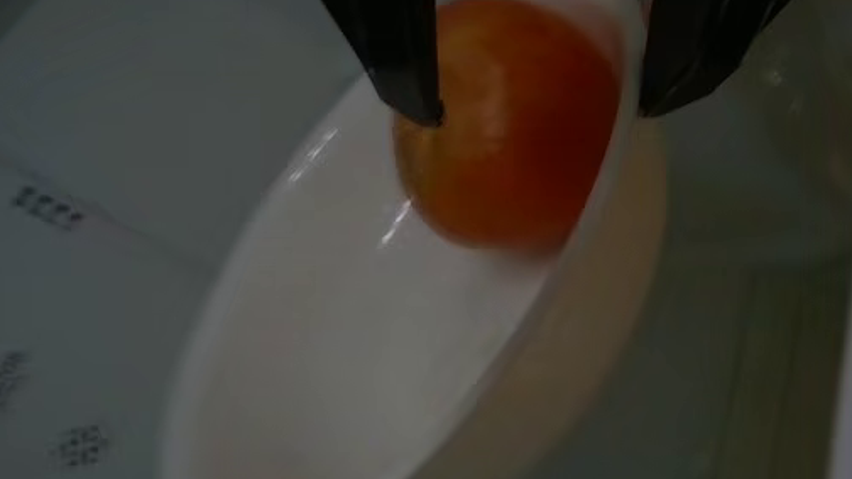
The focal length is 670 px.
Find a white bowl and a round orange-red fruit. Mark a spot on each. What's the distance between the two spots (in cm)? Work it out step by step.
White bowl: at (391, 347), depth ≈ 20.1 cm
Round orange-red fruit: at (501, 119), depth ≈ 13.0 cm
Offset across the image ≈ 6.7 cm
Depth offset = 20.1 − 13.0 = 7.1 cm
Straight-line distance = √(offset across the image² + depth offset²) = √(6.7² + 7.1²) = 9.8 cm
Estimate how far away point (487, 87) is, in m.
0.131
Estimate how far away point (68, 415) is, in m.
0.298
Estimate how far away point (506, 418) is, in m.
0.104
